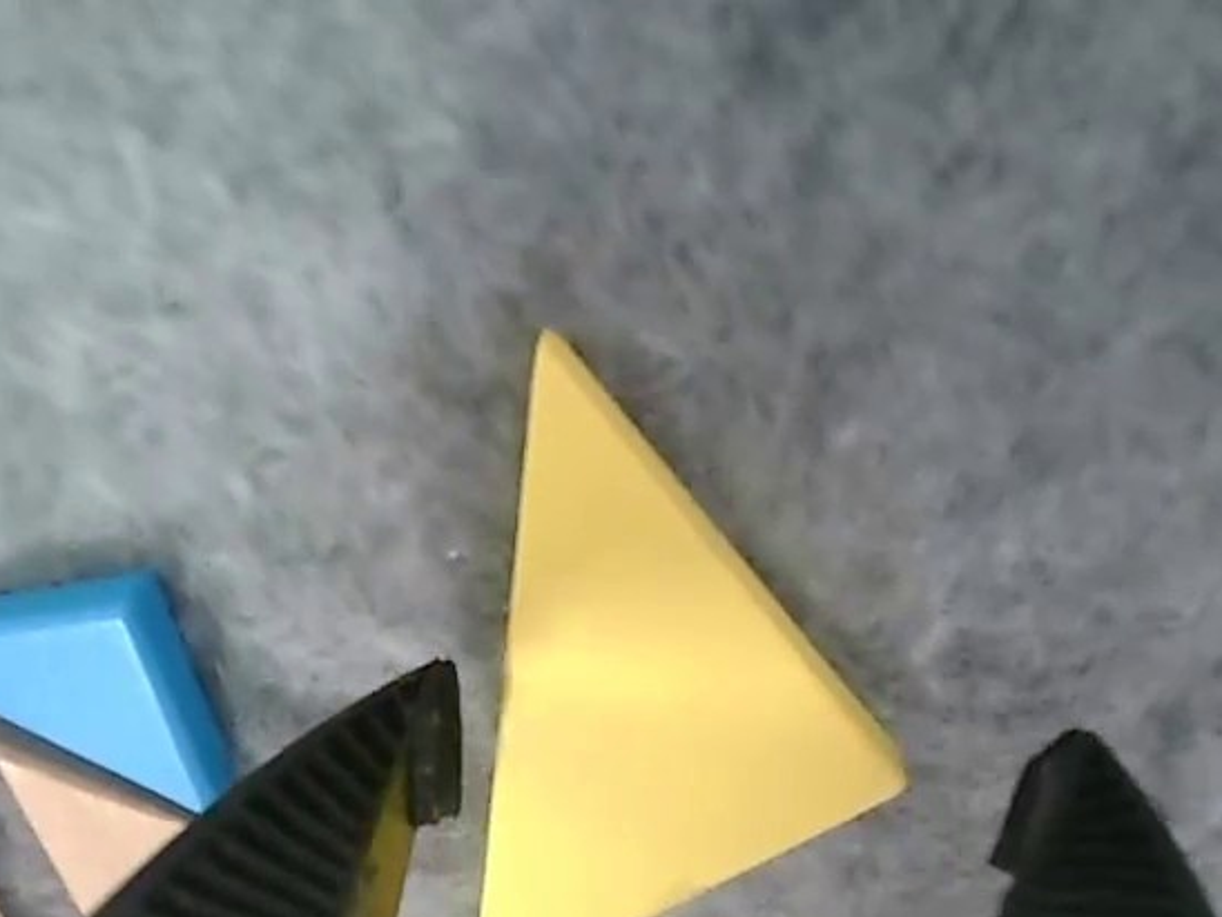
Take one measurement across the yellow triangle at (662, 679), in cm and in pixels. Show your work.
Physical size ≈ 4.2 cm
Opposite edges: (507, 665), (855, 698)
Size in pixels = √((855 − 507)² + (698 − 665)²) = 350 px
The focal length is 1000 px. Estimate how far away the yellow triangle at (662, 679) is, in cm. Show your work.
Depth = focal length × physical size ÷ size in pixels = 1000 × 4.2 ÷ 350 = 12.0 cm
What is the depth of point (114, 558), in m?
0.123
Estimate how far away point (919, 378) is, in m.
0.109
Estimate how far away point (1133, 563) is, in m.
0.119
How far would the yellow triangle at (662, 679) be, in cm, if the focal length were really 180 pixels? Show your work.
Depth = focal length × physical size ÷ size in pixels = 180 × 4.2 ÷ 350 = 2.2 cm
